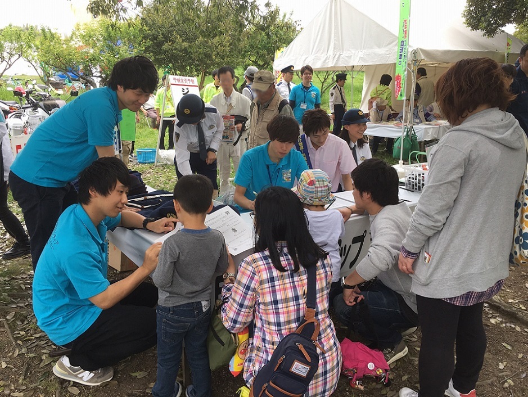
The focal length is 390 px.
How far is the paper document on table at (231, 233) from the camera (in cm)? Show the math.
Edge pixels: (215, 210), (249, 249)
True size ≈ 30.3 cm
Size in the image = sqrt((249 - 215)^2 + (249 - 210)^2) = 52 px
Depth = focal length * true size / size in the image = 390 * 30.3 / 52 = 227.2 cm
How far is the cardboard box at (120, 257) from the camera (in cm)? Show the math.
Edge pixels: (108, 243), (136, 267)
True size ≈ 32.1 cm
Size in the image = sqrt((136 - 108)^2 + (267 - 243)^2) = 37 px
Depth = focal length * true size / size in the image = 390 * 32.1 / 37 = 338.4 cm
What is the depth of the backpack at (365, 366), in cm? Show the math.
Edge pixels: (360, 342), (360, 389)
True size ≈ 26.0 cm
Size in the image = 389 - 342 = 47 px
Depth = focal length * true size / size in the image = 390 * 26.0 / 47 = 215.7 cm
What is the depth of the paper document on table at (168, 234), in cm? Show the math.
Edge pixels: (155, 242), (180, 222)
True size ≈ 18.6 cm
Size in the image = sqrt((180 - 155)^2 + (242 - 222)^2) = 32 px
Depth = focal length * true size / size in the image = 390 * 18.6 / 32 = 226.7 cm
